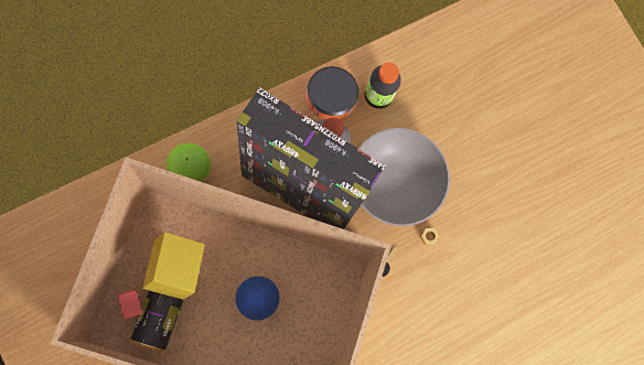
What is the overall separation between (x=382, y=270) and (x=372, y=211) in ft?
0.581

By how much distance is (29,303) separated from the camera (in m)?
1.108

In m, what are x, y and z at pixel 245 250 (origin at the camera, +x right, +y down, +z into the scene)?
(-0.120, 0.108, 1.150)

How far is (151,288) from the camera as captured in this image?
103.7cm

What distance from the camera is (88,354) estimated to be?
936mm

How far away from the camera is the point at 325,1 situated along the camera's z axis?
1.967 m

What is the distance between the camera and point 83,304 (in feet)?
3.297

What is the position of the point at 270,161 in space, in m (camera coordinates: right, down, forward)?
(-0.069, -0.028, 0.985)

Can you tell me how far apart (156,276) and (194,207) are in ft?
0.574

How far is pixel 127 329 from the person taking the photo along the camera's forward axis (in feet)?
3.635

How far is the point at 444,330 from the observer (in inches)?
45.29

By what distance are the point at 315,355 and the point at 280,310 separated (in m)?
0.089

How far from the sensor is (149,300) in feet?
3.527

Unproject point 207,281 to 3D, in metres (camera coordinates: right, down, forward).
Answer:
(-0.177, 0.154, 1.134)

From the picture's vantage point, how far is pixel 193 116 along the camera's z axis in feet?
6.112
